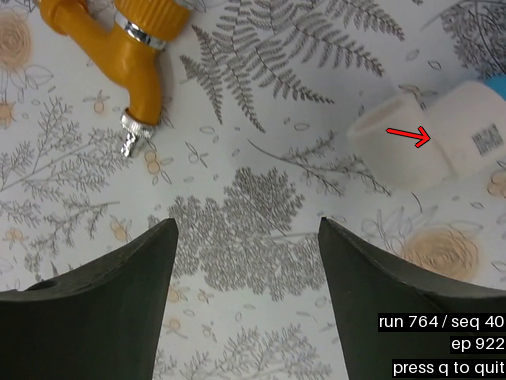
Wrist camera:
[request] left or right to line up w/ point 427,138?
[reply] right
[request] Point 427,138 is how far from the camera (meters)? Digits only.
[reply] 0.133
